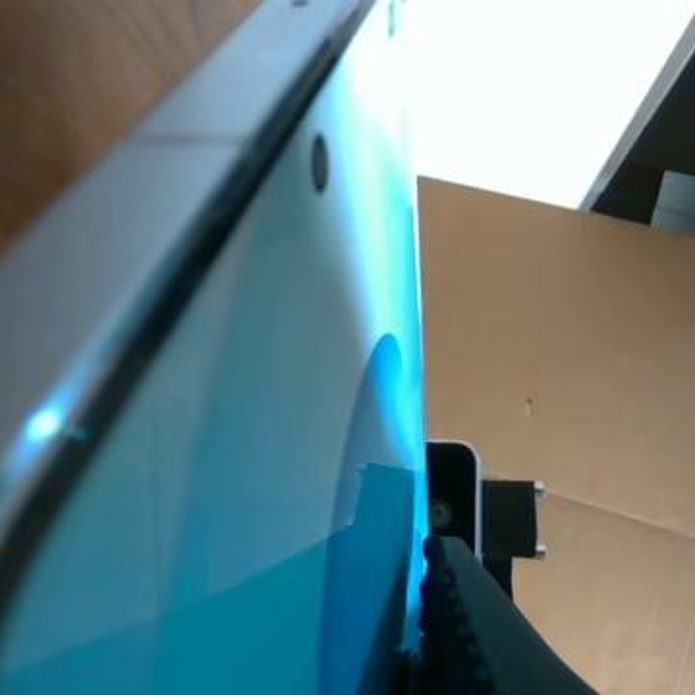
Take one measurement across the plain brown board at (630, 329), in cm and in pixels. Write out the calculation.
Actual size: about 40.9 cm
Edge pixels: (594, 504), (652, 230)
Size in pixels = sqrt((652 - 594)^2 + (504 - 230)^2) = 280 px
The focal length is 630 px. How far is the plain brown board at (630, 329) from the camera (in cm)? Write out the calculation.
Depth = focal length * actual size / size in pixels = 630 * 40.9 / 280 = 92.0 cm
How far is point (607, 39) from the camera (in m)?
0.552
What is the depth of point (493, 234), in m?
0.969
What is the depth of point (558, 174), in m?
0.859
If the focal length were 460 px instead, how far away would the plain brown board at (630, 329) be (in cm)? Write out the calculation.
Depth = focal length * actual size / size in pixels = 460 * 40.9 / 280 = 67.2 cm
